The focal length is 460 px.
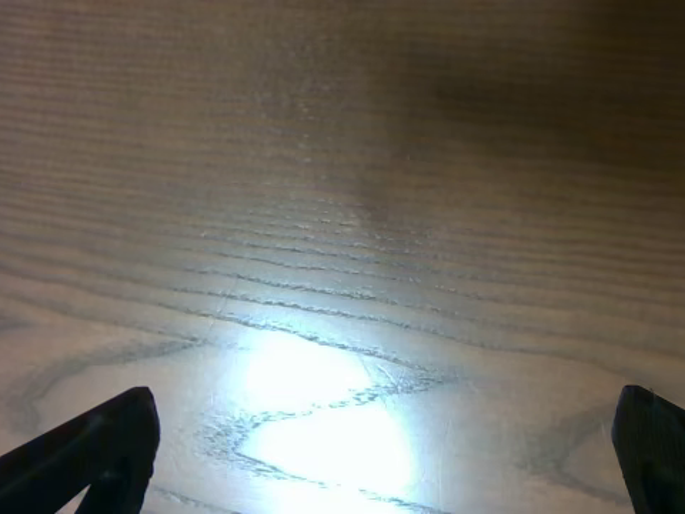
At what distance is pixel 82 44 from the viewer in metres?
0.195

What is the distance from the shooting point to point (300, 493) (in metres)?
0.208

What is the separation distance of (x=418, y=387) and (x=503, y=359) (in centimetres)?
3.7

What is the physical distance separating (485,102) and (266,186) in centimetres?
9.3

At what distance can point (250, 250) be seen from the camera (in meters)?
0.196

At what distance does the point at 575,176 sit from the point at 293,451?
0.541ft

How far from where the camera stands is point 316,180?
18.8 centimetres

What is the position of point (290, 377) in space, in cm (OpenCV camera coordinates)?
(-2.2, 5.2, 20.1)

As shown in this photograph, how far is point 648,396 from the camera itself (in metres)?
0.082

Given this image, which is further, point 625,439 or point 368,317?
point 368,317

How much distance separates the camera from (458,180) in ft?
0.588

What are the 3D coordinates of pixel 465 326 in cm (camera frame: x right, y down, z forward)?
(5.1, 2.8, 18.6)

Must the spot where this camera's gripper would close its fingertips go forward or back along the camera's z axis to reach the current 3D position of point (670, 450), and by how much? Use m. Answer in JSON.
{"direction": "back", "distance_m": 0.022}

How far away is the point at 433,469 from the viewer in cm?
19.7

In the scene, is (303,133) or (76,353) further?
(76,353)

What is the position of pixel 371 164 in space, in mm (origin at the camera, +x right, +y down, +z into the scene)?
(12, -37, 184)

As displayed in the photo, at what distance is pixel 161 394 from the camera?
21.1cm

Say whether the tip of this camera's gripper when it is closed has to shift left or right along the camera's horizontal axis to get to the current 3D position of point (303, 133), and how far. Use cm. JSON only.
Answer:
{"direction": "left", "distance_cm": 2.3}

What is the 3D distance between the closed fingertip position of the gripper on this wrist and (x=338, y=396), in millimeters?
107

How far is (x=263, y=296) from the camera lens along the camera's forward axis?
0.198 metres

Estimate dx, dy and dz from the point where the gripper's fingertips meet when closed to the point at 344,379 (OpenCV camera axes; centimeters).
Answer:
(-0.7, 1.7, 10.3)

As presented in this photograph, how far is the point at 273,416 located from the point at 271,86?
13.8 cm

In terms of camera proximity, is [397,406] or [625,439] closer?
[625,439]

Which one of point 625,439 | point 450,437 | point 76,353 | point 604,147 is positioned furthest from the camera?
point 76,353

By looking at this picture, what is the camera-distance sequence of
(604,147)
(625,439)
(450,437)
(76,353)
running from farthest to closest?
(76,353), (450,437), (604,147), (625,439)

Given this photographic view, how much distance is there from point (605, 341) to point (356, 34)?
0.157 meters
